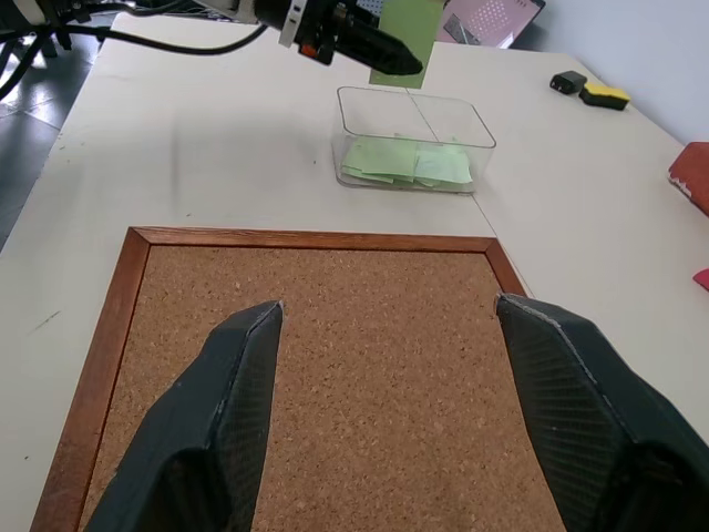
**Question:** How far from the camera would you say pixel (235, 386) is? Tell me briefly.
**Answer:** From the viewpoint of this photo, pixel (235, 386) is 6.6 centimetres away.

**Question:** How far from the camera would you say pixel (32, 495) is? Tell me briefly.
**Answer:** From the viewpoint of this photo, pixel (32, 495) is 19.6 centimetres away.

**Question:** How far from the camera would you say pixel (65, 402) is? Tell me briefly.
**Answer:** From the viewpoint of this photo, pixel (65, 402) is 22.8 centimetres away.

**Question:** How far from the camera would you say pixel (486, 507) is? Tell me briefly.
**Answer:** From the viewpoint of this photo, pixel (486, 507) is 21.7 centimetres away.

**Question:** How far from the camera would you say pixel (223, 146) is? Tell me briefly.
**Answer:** From the viewpoint of this photo, pixel (223, 146) is 42.5 centimetres away.

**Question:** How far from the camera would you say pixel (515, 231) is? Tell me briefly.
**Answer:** From the viewpoint of this photo, pixel (515, 231) is 40.3 centimetres away.

